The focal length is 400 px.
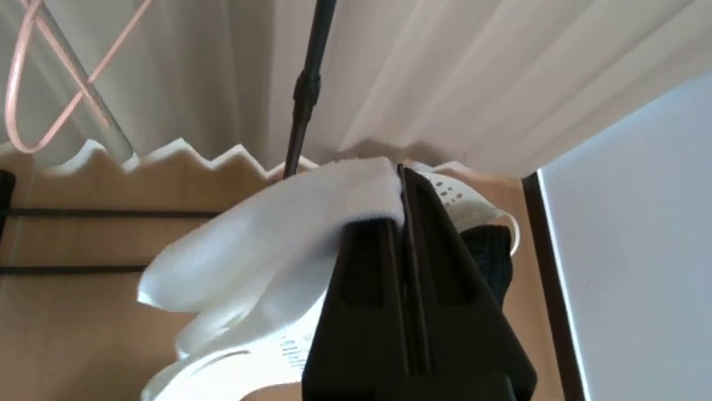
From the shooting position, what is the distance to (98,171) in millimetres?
1235

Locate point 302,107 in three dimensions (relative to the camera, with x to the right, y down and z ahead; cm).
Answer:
(-6.9, -12.4, 53.6)

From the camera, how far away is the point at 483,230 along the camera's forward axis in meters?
1.031

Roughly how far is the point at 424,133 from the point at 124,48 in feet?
2.613

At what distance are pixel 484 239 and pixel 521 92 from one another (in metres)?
0.387

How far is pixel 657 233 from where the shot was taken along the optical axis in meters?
1.037

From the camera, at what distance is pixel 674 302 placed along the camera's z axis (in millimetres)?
991

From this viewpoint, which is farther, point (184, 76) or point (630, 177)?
point (630, 177)

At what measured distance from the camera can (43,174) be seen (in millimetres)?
1194

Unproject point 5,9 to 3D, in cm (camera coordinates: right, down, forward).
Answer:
(-65.2, -35.7, 75.1)

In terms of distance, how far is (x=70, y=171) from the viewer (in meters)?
1.215

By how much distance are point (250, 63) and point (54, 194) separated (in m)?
0.763

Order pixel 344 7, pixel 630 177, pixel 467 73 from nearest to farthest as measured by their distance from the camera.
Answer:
pixel 344 7, pixel 467 73, pixel 630 177

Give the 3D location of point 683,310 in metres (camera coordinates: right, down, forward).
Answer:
(0.822, 0.275, 0.970)

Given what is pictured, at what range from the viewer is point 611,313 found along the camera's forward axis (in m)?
1.172

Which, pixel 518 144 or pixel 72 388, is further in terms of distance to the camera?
pixel 518 144

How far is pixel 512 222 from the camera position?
103.8cm

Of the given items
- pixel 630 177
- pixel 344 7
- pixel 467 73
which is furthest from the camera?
pixel 630 177

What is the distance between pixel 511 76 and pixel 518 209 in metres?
0.736

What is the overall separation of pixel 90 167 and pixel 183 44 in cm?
66.3

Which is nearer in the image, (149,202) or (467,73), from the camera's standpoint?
(467,73)

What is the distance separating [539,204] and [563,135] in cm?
33.1

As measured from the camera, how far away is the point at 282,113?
1068 millimetres
